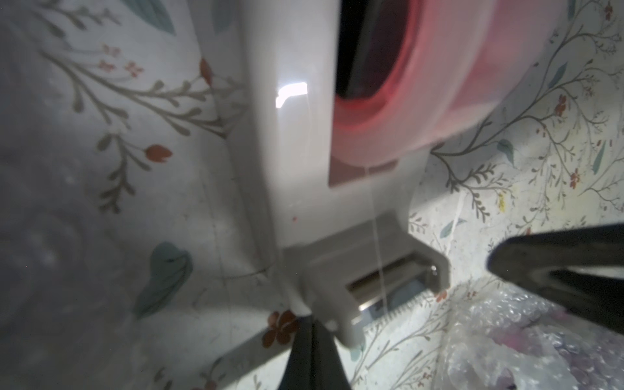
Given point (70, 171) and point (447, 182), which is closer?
point (70, 171)

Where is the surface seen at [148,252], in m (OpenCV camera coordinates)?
(-0.051, 0.017, 0.068)

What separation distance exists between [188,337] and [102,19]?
9.2cm

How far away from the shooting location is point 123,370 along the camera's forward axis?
70mm

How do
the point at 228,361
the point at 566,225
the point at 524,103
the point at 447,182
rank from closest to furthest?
the point at 228,361
the point at 447,182
the point at 524,103
the point at 566,225

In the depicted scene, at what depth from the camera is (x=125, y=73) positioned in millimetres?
60

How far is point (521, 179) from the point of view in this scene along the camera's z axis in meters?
0.156

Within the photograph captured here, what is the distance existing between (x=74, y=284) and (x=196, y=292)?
0.032 metres

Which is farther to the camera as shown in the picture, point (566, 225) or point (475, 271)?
point (566, 225)

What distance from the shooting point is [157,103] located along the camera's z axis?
0.063 m

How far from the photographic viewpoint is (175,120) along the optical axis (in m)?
0.066

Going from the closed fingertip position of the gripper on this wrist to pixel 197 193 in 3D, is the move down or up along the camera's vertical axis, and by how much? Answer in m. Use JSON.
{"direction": "up", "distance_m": 0.051}

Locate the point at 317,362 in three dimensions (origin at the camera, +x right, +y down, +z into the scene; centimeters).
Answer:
(0.2, 4.7, 6.6)

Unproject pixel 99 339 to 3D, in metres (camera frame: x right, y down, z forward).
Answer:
(-0.064, 0.041, 0.066)

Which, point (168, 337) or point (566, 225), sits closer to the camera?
point (168, 337)

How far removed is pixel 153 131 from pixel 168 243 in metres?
0.033

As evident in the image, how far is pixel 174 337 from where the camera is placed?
75mm

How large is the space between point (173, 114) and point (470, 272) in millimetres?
183

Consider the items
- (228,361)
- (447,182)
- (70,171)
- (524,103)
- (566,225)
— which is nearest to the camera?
(70,171)

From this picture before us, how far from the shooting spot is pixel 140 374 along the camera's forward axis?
72 millimetres

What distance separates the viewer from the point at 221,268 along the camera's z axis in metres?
0.078

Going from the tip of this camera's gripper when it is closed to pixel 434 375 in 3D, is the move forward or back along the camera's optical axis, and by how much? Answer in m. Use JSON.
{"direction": "forward", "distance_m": 0.052}

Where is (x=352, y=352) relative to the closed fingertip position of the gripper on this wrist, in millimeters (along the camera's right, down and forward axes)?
(21, 26, 17)

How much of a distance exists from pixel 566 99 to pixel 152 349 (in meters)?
0.287

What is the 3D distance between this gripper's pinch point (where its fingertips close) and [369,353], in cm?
4.7

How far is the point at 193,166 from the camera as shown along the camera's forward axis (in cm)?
7.0

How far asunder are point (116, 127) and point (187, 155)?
1.8 centimetres
